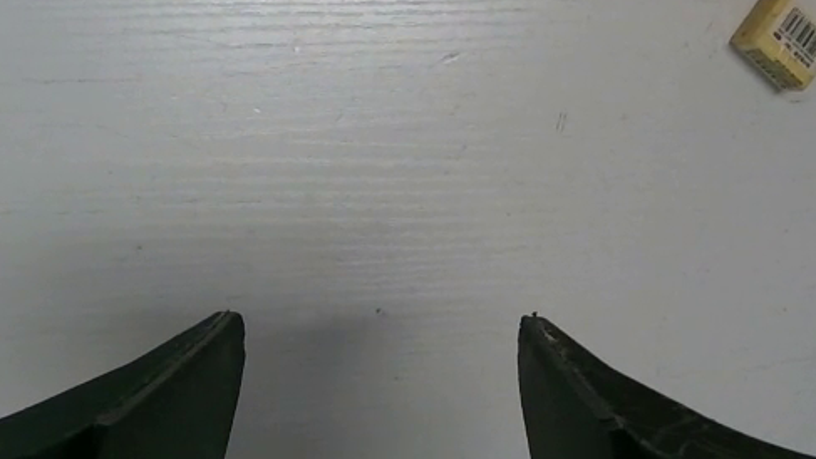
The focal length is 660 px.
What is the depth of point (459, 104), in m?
0.238
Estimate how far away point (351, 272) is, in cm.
24.4
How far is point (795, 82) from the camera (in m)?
0.251
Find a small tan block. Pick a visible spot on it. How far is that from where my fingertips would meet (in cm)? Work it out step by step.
Where the fingertips would meet: at (377, 330), depth ≈ 14.9 cm
Small tan block: at (785, 39), depth ≈ 24.3 cm
Forward = object depth - fingertip depth = 24.3 - 14.9 = 9.4 cm
Right of the fingertips ≈ 14.9 cm
Down from the fingertips ≈ -9.8 cm
Total distance = √(forward² + right² + down²) = √(9.4² + 14.9² + (-9.8)²) = 20.2 cm
